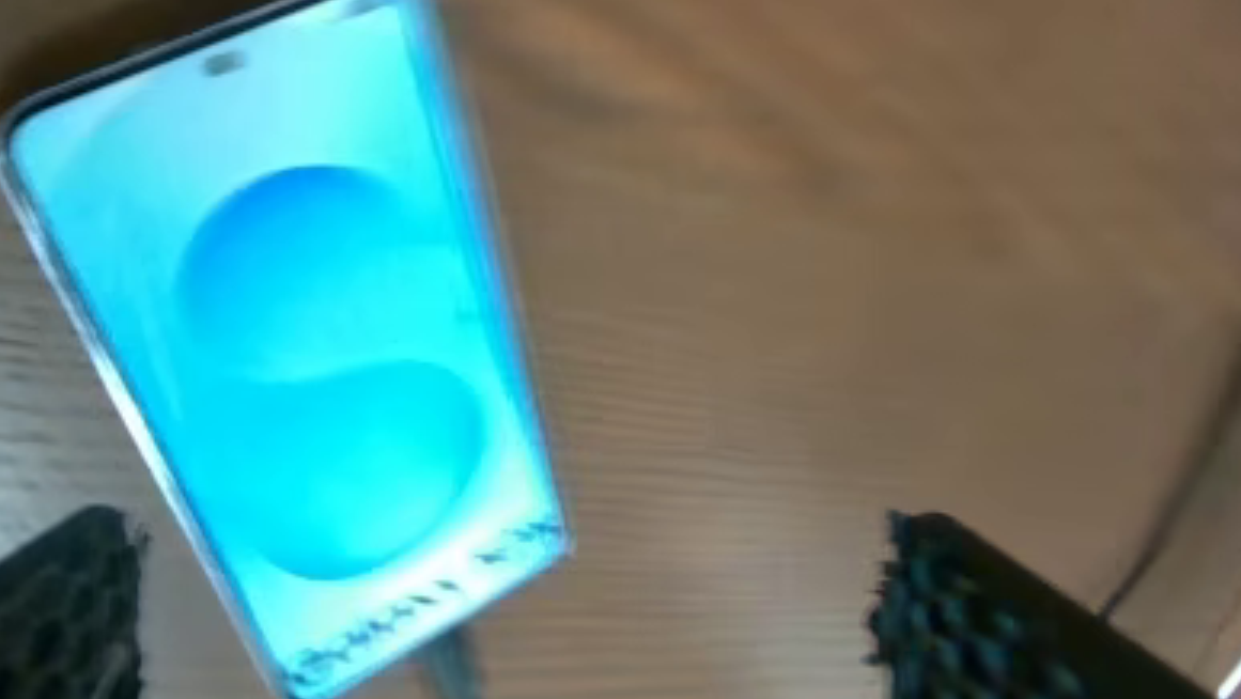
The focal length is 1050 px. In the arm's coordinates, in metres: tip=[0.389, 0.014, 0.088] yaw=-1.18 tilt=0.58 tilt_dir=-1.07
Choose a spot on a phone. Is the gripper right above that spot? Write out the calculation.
Phone: at (238, 174)
Going straight down, the gripper lands at: (193, 226)
Error right in the picture: about 0.008 m
Error up in the picture: about 0.008 m
Picture right, in the arm's axes = (cos(yaw), sin(yaw)) = (cos(-1.18), sin(-1.18)) = (0.381, -0.925)
Picture up, in the arm's axes = (-sin(yaw), cos(yaw)) = (0.925, 0.381)
Move = error right * picture right + error up * picture up = 0.008 * (0.381, -0.925) + 0.008 * (0.925, 0.381) = (0.010, -0.004) m
Goal = tip + move = (0.389, 0.014) + (0.010, -0.004) = (0.399, 0.010) m
Distance to move = sqrt(0.010^2 + (-0.004)^2) = 0.011 m
Lined up (within 0.02 m)? 0.011 < 0.02, so yes
